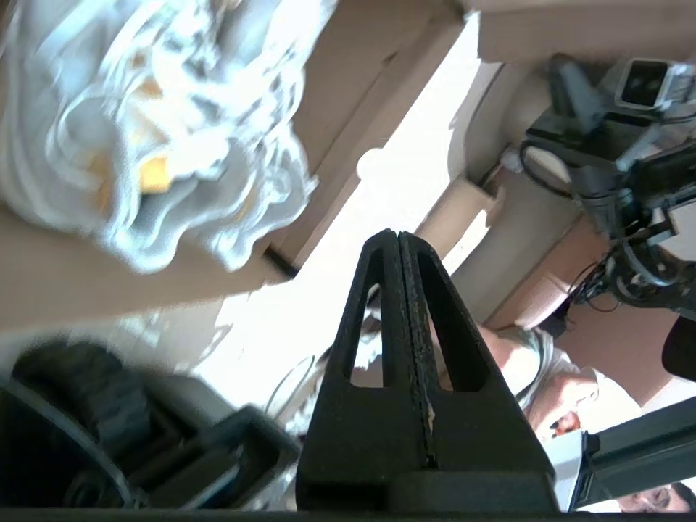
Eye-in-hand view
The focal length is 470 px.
Identify the one closer to the camera: pixel column 385, row 53 or pixel column 234, row 359.
1) pixel column 385, row 53
2) pixel column 234, row 359
=> 1) pixel column 385, row 53
Out of pixel column 536, row 394 and pixel column 31, row 415, which is closer in?
1) pixel column 536, row 394
2) pixel column 31, row 415
=> 2) pixel column 31, row 415
what is distance of pixel column 119, row 259 to the camera
1) 8.3 inches
2) 13.6 inches
=> 2) 13.6 inches
I'd like the distance from the camera to pixel column 184, row 346.
1) 27.0 inches
2) 44.3 inches
=> 1) 27.0 inches
Work out how far pixel column 309, row 130 is from the camera's viewpoint.
1) 18.8 inches
2) 10.2 inches
3) 5.5 inches
=> 1) 18.8 inches
Could you work out the distance between pixel column 31, row 415 and pixel column 309, row 130?
1) 22.7 inches
2) 14.5 inches
3) 35.5 inches
=> 2) 14.5 inches
